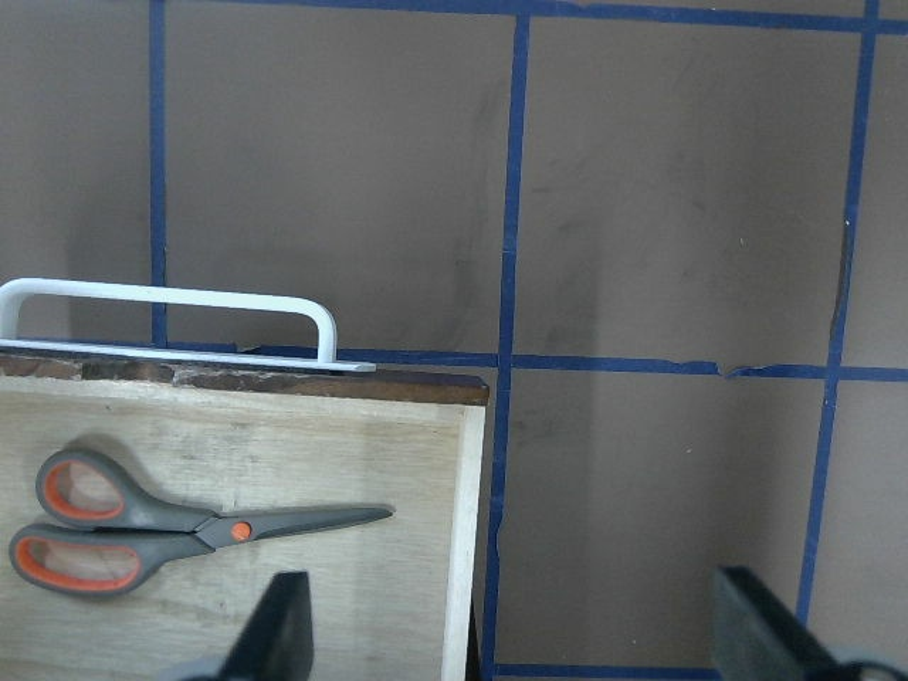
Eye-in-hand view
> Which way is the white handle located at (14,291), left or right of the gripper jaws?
Relative to my fingers, the white handle located at (14,291) is on my left.
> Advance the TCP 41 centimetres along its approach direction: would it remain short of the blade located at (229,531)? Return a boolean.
False
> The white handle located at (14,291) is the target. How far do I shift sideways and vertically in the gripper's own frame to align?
The in-plane displacement from the gripper axis to the white handle located at (14,291) amounts to 23 centimetres to the left and 7 centimetres up.
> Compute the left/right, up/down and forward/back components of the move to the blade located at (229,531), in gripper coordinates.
The TCP reaches the blade located at (229,531) after a tool-frame translation of 14 centimetres to the left, 6 centimetres down and 19 centimetres forward.
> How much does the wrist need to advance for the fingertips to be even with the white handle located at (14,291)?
Only counting the approach direction, the white handle located at (14,291) is forward of the fingertip plane by 16 centimetres.
